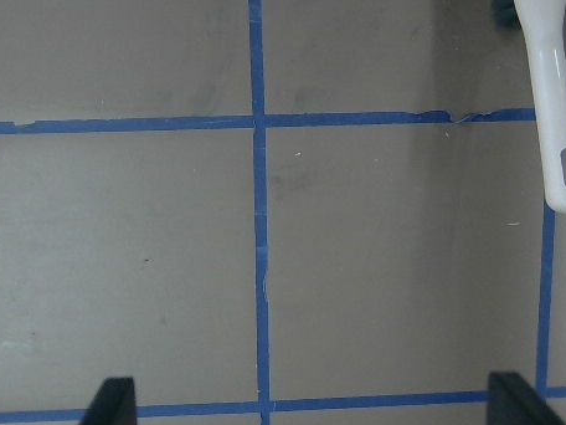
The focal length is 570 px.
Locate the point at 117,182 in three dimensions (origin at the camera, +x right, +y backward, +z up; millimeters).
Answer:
(-132, -453, 24)

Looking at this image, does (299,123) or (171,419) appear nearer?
(299,123)

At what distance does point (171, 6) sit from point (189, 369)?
0.294 m

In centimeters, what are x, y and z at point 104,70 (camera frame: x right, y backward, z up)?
(-13.8, -43.5, 11.0)

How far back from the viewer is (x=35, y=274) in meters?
0.463

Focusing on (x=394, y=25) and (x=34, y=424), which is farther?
(x=34, y=424)

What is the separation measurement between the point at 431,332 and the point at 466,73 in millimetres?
216

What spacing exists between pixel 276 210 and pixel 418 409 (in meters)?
0.214

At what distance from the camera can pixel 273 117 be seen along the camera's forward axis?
45.1 cm

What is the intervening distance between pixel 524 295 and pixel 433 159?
0.141m

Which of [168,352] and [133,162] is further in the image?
[168,352]

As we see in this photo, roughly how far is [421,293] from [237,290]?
0.153 metres

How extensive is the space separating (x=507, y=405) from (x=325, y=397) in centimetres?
38.0

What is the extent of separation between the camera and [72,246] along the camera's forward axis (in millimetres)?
461

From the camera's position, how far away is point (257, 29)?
437 millimetres

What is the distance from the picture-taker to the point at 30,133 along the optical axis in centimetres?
44.1

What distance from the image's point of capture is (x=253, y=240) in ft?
1.540

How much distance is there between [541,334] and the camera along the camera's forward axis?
1.646 feet

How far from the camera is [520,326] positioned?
49.9cm

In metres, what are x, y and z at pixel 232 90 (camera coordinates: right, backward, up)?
(-0.039, -0.445, 0.096)

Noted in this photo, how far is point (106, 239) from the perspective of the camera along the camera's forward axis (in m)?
0.461
